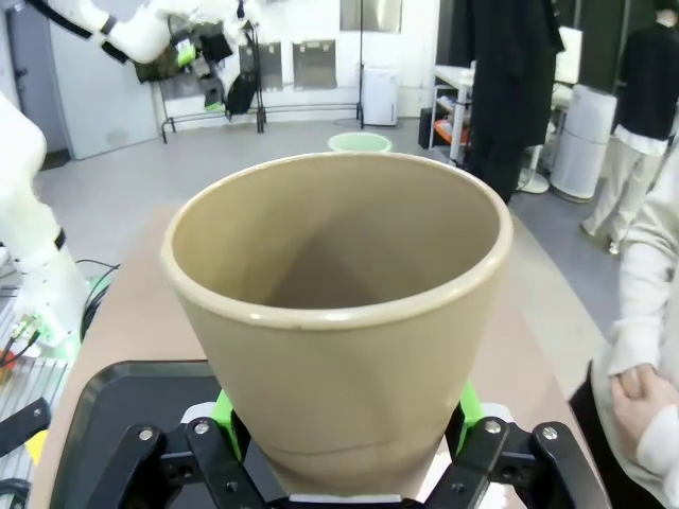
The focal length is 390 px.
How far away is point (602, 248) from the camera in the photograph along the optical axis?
81.95 inches

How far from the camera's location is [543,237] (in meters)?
2.176

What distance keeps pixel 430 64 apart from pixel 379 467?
4.031 meters

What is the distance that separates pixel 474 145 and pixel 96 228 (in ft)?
8.095

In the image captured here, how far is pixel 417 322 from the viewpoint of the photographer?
61 mm

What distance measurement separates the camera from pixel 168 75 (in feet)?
9.862

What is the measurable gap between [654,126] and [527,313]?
4.228ft

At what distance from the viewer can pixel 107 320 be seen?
45.9 centimetres

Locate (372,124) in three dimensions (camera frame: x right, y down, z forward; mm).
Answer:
(279, -1390, 3662)

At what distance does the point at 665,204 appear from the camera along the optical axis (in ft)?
1.240

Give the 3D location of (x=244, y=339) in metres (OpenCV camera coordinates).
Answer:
(-0.017, 0.013, 0.064)

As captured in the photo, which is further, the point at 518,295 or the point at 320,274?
the point at 518,295

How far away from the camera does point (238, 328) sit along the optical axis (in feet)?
0.203

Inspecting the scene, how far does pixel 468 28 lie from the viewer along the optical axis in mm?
1800

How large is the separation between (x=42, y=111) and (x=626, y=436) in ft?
16.716

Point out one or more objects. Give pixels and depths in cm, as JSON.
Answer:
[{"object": "tan cup", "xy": [336, 319], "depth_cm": 5.9}]

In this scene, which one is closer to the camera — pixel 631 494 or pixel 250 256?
pixel 250 256

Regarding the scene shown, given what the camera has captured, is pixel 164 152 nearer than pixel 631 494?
No
